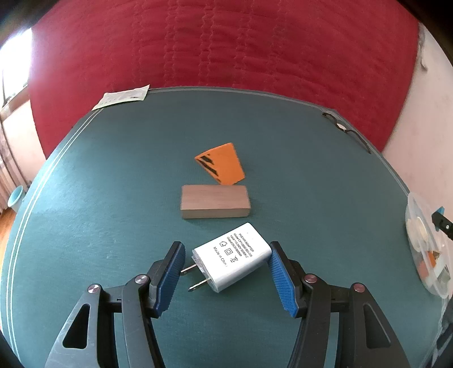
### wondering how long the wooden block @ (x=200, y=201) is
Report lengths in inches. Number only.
2.3

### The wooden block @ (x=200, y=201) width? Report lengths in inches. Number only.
1.2

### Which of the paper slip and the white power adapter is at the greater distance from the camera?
paper slip

